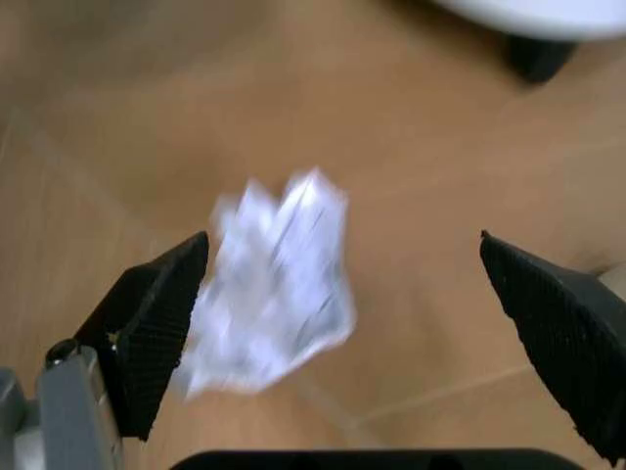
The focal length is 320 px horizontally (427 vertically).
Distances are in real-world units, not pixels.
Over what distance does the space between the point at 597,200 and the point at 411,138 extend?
178 millimetres

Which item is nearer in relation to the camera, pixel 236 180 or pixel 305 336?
pixel 305 336

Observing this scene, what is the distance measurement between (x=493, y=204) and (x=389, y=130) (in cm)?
11.1

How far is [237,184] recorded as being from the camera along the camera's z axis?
29.9cm

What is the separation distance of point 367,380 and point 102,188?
0.886ft

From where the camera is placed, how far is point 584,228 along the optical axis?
0.29 metres

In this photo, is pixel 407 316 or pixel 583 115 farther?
pixel 583 115

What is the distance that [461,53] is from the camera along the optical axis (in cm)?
36.8

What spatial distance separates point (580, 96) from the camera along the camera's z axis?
1.134ft

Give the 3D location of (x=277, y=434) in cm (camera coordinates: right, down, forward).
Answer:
(-2.3, 10.3, 22.4)

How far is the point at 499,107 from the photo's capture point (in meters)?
0.34

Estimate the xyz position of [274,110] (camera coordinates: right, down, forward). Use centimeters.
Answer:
(-3.7, -10.1, 33.3)

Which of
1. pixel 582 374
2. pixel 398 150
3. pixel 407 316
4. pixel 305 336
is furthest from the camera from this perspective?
pixel 398 150

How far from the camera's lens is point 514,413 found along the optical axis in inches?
9.08

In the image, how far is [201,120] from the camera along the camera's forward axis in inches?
12.86

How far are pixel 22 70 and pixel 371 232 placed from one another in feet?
1.32

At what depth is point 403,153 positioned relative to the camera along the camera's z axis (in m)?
0.31
